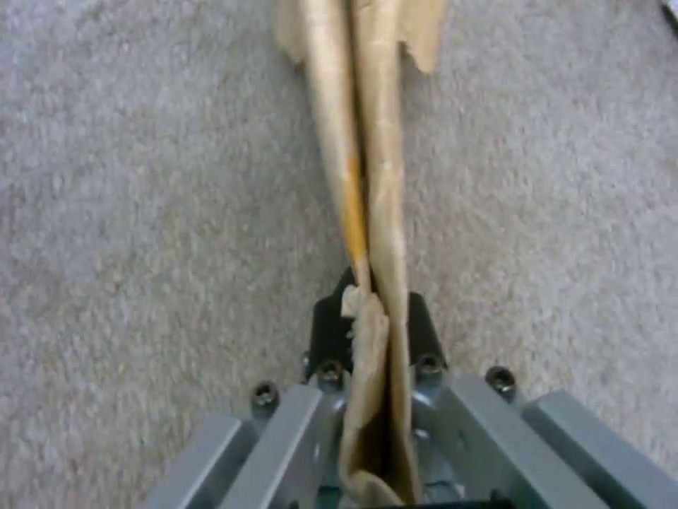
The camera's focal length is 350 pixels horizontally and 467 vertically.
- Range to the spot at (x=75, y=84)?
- 145 mm.
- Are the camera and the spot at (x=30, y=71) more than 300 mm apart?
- no
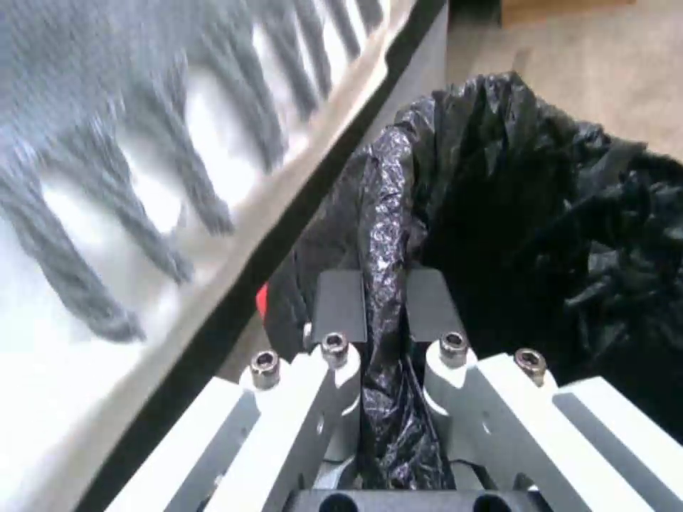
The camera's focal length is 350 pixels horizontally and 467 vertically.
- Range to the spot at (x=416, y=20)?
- 721 mm.
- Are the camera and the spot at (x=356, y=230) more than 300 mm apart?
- no
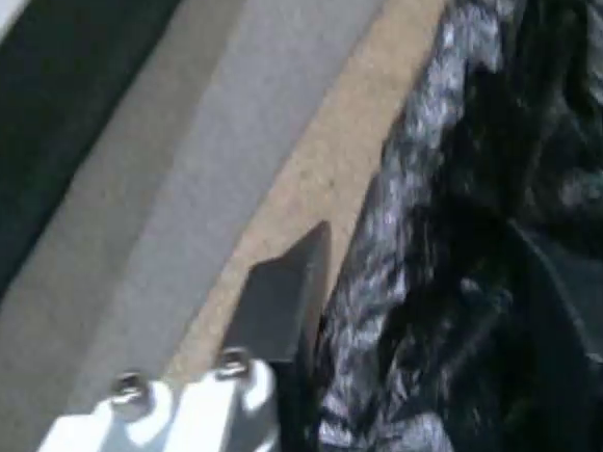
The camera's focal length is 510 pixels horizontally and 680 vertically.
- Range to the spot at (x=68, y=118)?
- 248 mm.
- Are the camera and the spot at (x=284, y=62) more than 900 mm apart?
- no
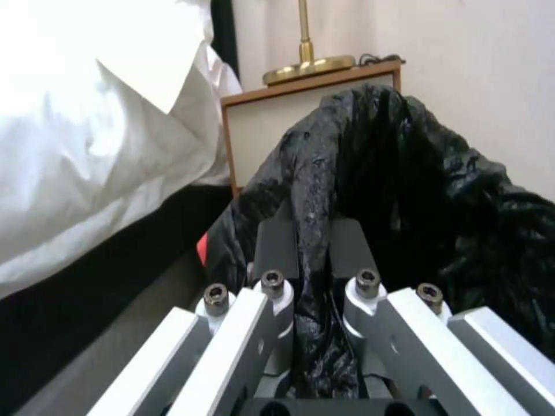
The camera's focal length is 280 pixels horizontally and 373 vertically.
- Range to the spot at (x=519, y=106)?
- 751 mm.
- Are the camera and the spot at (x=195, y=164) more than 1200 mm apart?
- no
